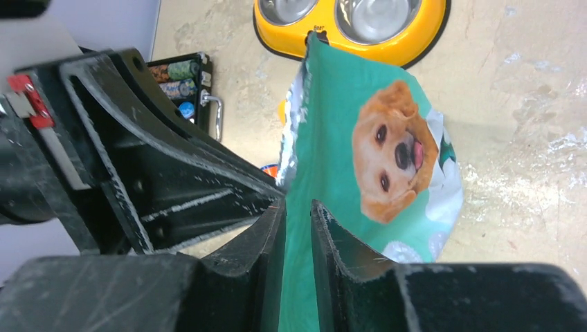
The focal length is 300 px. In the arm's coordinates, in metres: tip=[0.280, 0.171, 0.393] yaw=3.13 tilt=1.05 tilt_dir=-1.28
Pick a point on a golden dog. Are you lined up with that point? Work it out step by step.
Golden dog: pixel (402, 129)
Spot straight below the gripper: (405, 220)
Error right in the picture ≈ 0.036 m
Error up in the picture ≈ 0.076 m
Picture right, in the arm's axes = (cos(yaw), sin(yaw)) = (cos(3.13), sin(3.13)) = (-1.000, 0.012)
Picture up, in the arm's axes = (-sin(yaw), cos(yaw)) = (-0.012, -1.000)
Move = error right * picture right + error up * picture up = 0.036 * (-1.000, 0.012) + 0.076 * (-0.012, -1.000) = (-0.037, -0.076) m
Goal = tip + move = (0.280, 0.171) + (-0.037, -0.076) = (0.243, 0.095) m
Length of the move = sqrt((-0.037)^2 + (-0.076)^2) = 0.085 m
Lined up (within 0.02 m)? 0.085 >= 0.02, so no
